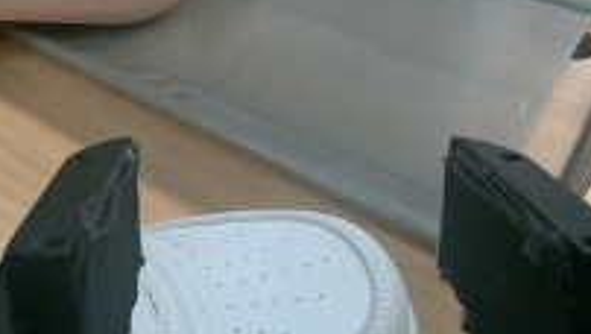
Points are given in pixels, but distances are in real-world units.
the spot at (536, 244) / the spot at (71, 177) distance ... 6 cm.
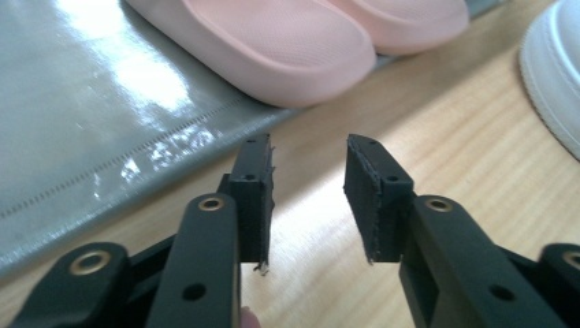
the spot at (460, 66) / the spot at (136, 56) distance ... 23 cm.
